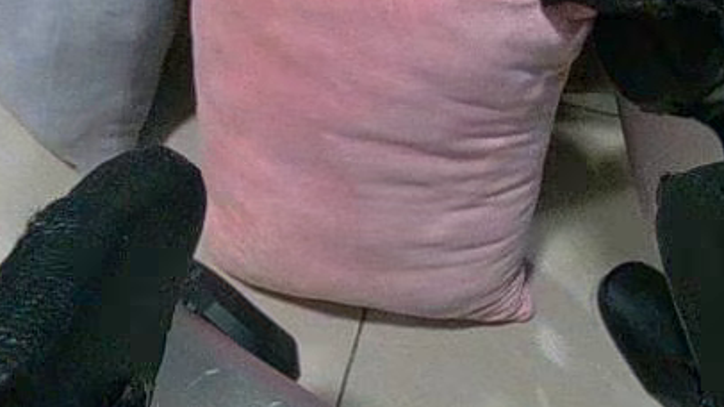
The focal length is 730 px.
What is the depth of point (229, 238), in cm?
55.6
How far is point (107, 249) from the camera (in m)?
0.071
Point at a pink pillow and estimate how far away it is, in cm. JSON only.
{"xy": [384, 61], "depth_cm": 39.8}
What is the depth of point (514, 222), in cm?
51.1
